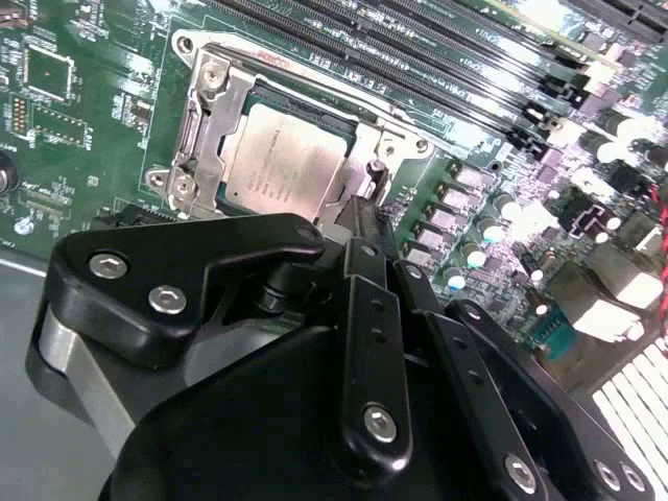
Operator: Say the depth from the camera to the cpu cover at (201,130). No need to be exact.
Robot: 15 cm
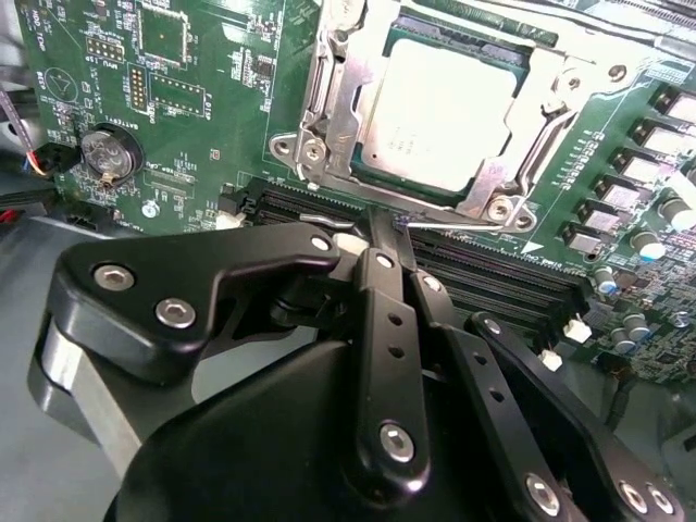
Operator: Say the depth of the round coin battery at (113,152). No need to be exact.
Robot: 16 cm
